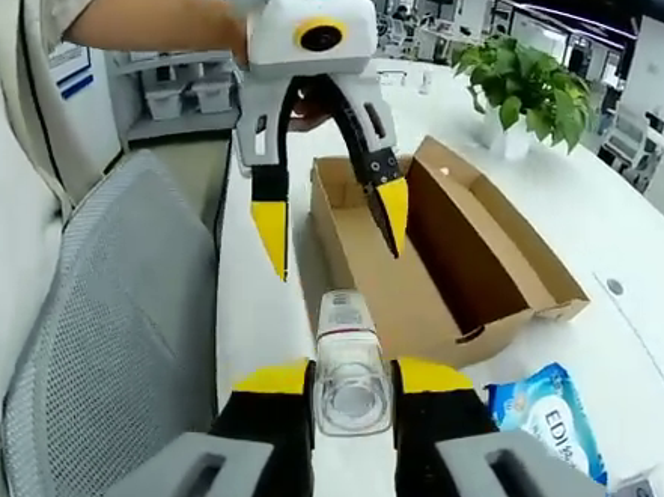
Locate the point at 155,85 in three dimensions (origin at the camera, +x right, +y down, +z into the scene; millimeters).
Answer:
(-1612, -1410, 2242)

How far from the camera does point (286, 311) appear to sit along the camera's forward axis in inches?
13.66

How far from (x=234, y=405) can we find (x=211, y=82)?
2.734m

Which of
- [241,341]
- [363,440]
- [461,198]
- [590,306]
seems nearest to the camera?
[363,440]

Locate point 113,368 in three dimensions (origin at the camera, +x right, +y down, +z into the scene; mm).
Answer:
(-180, 102, 202)

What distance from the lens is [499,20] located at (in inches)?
166.83

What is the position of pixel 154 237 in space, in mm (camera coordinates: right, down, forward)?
(-188, -8, 297)

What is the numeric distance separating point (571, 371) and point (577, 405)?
0.083m

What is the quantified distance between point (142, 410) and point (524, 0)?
22.661ft

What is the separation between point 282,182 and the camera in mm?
182

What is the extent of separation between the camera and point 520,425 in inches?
8.33

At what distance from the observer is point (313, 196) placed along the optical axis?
0.425 m

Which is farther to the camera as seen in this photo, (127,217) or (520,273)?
(520,273)

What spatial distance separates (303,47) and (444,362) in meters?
0.269

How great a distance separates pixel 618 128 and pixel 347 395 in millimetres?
3593

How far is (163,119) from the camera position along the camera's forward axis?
7.409 feet

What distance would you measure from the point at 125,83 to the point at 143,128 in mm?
435

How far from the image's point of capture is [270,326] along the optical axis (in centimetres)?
33.0

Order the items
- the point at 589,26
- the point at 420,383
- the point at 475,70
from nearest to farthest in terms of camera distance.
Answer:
the point at 420,383 → the point at 475,70 → the point at 589,26

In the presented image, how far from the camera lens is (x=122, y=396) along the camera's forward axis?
19.6 centimetres

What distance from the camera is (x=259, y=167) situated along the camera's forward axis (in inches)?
7.15

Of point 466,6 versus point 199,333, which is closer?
point 199,333

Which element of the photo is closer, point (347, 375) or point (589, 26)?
point (347, 375)
